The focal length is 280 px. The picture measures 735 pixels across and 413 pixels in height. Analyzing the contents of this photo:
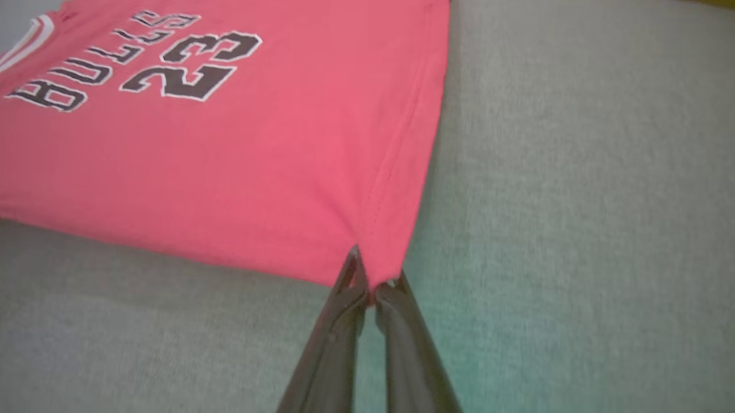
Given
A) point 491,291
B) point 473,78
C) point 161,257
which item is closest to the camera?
point 491,291

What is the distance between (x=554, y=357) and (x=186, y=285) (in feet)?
0.641

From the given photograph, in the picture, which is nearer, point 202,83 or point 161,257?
point 161,257

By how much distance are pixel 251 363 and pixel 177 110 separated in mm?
168

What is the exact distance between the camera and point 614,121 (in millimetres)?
170

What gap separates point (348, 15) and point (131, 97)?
0.170 metres

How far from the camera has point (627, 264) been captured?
141 millimetres

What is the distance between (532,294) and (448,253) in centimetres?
4.6

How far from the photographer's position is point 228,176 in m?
0.158

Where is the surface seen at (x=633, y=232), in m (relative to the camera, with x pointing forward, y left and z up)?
(0.146, -0.142, -0.001)

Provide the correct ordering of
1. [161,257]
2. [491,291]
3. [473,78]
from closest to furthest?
[491,291] → [161,257] → [473,78]

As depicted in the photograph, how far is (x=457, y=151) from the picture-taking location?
16.9 cm

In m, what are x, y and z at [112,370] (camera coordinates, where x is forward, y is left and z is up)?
(0.152, 0.143, -0.079)

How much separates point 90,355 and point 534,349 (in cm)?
24.2

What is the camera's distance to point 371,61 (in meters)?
0.189

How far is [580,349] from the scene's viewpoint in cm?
13.2

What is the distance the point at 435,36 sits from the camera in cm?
19.5

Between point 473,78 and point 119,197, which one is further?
point 473,78

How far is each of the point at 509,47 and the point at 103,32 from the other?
1.131 ft

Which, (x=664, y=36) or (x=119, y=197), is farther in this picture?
(x=664, y=36)

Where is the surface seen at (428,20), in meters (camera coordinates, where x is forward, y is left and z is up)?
(0.204, -0.044, 0.154)

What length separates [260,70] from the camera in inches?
7.70

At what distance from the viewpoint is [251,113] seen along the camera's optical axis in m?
0.180
